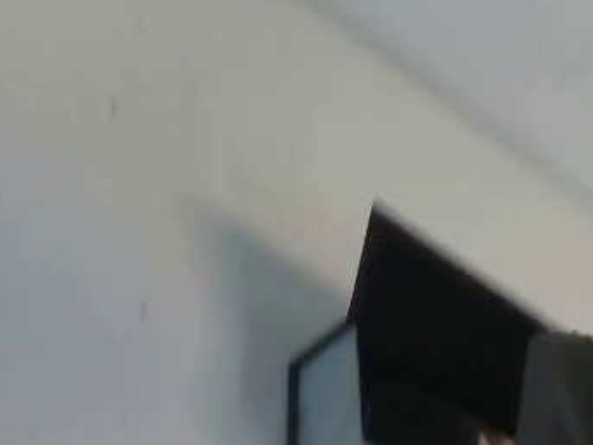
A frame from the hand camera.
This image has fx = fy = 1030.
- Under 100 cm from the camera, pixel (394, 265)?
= Yes
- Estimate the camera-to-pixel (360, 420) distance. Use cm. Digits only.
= 36.0
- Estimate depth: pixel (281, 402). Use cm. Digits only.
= 39.4
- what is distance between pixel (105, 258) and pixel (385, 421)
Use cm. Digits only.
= 11.7
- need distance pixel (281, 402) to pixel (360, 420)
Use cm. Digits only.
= 4.4
